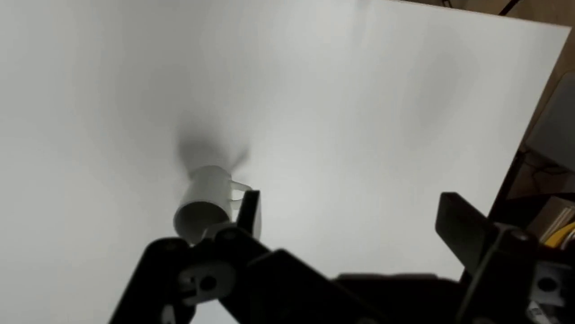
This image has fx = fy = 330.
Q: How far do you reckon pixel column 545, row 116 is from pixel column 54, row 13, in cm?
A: approx. 190.0 cm
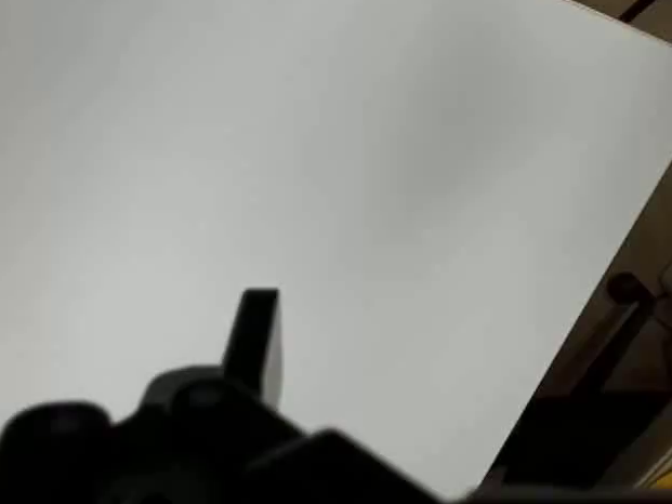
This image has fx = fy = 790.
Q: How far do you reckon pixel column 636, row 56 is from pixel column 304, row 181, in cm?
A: approx. 28.4 cm
